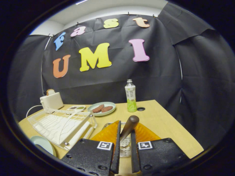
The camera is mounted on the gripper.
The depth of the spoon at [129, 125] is 9 centimeters.
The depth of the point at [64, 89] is 78 centimeters.
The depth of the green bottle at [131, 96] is 43 centimeters.
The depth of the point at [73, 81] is 76 centimeters.
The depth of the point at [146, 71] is 68 centimeters.
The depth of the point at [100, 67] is 72 centimeters.
